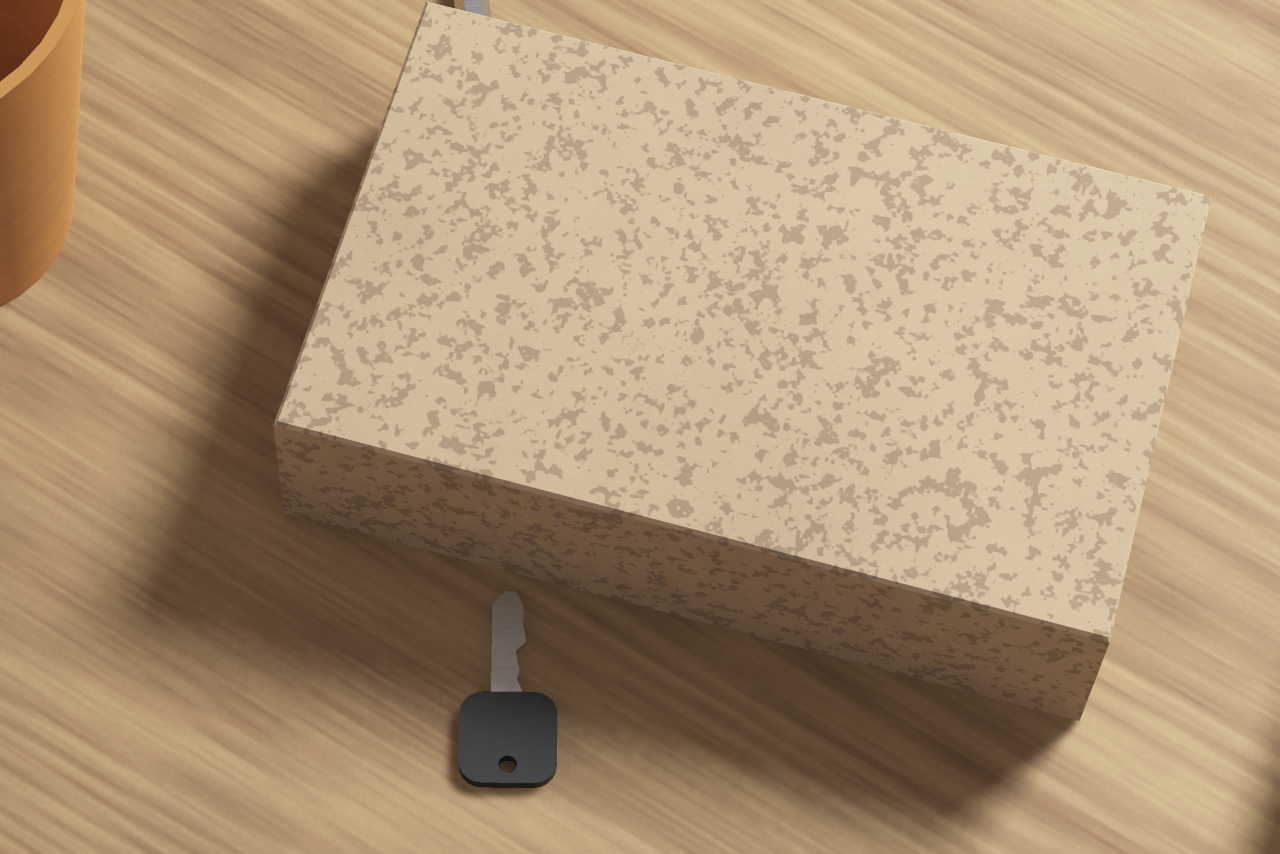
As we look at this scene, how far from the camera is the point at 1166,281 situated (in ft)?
2.520

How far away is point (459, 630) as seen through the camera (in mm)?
772

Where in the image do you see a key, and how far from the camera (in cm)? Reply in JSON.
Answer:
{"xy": [507, 715], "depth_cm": 76.0}

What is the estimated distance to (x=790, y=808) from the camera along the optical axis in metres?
0.756

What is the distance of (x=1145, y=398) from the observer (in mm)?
755

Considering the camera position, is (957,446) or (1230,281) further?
(1230,281)

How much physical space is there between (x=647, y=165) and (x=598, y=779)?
134 mm

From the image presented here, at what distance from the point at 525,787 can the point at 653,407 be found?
0.280 feet

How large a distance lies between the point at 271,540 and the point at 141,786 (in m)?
0.063

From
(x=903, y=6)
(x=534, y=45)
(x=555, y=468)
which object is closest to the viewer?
(x=555, y=468)

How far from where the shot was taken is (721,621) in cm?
77.1

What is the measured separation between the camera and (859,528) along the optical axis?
738mm

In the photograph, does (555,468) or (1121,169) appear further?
(1121,169)

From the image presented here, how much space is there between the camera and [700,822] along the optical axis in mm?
754

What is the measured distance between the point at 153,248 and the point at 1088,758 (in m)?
0.241

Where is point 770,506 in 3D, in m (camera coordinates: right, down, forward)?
(0.027, 0.017, 0.740)

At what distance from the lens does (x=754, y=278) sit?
76.5 centimetres

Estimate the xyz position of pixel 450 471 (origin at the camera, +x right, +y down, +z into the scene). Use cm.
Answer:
(-4.0, 0.9, 74.2)
